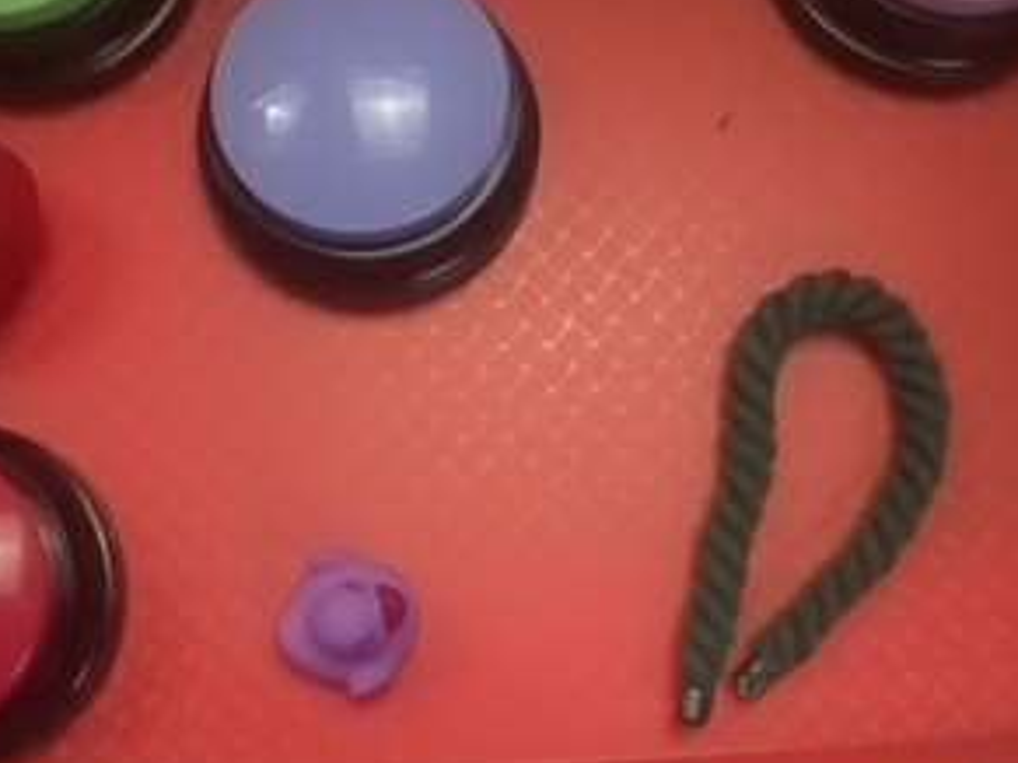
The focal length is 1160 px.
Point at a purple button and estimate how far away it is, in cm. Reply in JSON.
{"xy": [369, 120], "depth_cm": 26.2}
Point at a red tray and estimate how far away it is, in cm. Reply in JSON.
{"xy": [543, 743], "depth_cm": 28.8}
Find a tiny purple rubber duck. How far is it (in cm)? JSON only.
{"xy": [348, 624], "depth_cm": 26.8}
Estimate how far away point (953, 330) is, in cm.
29.8
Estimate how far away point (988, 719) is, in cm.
29.0
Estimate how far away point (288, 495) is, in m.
0.293
